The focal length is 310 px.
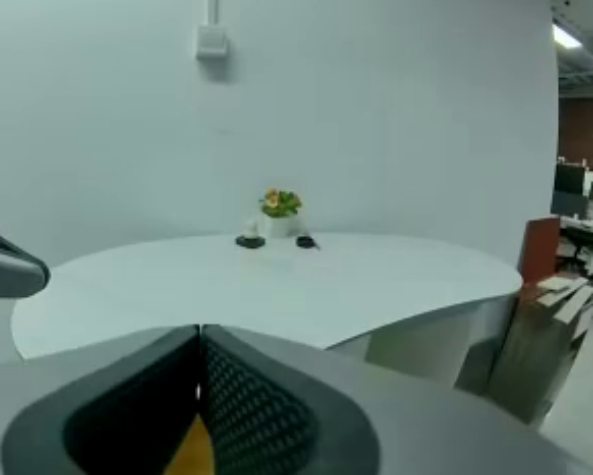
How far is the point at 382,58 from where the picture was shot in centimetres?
96.9

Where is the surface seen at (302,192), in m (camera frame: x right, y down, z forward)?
(0.022, -0.142, 0.994)

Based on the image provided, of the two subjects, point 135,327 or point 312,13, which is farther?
point 312,13

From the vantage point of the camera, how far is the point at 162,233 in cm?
86.1

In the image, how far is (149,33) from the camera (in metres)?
0.67

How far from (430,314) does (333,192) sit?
0.53 m

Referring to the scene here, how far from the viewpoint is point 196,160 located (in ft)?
2.75

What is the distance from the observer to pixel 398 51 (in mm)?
987

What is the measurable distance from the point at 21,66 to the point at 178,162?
1.855 ft

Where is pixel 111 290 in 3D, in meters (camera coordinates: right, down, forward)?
(-0.347, 0.115, 0.524)

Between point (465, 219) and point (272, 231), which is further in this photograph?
point (465, 219)

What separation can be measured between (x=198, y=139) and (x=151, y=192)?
0.691 ft

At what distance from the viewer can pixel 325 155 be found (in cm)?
98.7

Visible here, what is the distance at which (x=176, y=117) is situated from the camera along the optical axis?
77.8 cm

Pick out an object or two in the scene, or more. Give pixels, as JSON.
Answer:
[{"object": "drawer", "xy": [178, 461]}]

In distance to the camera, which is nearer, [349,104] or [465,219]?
[349,104]

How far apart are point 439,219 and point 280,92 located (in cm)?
81.2

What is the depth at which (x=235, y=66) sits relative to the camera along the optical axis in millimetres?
798
